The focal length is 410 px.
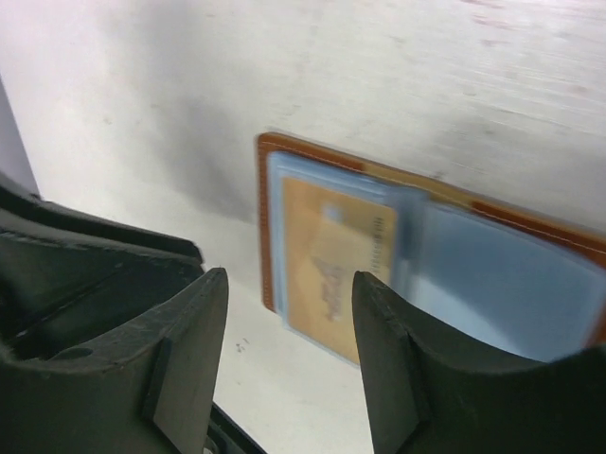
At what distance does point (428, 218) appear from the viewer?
0.477 ft

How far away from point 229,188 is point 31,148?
0.349m

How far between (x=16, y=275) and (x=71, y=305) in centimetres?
2.4

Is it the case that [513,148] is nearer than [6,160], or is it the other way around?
[513,148]

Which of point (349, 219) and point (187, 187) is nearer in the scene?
point (349, 219)

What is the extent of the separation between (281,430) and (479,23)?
295 mm

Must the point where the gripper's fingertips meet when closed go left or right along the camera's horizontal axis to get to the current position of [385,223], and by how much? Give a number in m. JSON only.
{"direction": "right", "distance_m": 0.036}

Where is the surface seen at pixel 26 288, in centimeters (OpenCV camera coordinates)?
(-10.9, 2.4, 15.9)

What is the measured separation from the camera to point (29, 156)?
46.8cm

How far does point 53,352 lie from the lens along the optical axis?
16.9 cm

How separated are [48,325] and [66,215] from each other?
0.050 meters

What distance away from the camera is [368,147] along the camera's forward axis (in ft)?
0.520

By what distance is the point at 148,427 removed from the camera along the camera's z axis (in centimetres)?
6.7

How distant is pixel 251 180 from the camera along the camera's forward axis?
0.215 meters

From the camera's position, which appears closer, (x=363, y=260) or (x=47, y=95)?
(x=363, y=260)

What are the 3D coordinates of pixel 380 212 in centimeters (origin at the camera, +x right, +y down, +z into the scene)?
(2.9, -0.6, 15.4)

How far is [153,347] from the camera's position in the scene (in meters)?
0.076

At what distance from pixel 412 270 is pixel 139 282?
116 mm

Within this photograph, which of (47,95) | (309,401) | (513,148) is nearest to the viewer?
(513,148)

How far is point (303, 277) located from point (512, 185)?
9.9 centimetres

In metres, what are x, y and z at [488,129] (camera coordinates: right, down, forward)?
(0.057, -0.030, 0.127)

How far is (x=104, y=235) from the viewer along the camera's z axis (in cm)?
18.7

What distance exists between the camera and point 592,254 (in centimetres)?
12.0

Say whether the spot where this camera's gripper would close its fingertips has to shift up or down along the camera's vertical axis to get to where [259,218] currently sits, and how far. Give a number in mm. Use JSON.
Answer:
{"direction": "up", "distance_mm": 22}

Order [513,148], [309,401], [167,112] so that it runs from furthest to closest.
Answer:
[309,401], [167,112], [513,148]

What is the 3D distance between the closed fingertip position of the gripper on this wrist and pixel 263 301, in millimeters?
108

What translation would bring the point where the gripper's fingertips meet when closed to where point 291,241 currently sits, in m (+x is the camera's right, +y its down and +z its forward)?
(0.000, -0.011, 0.042)
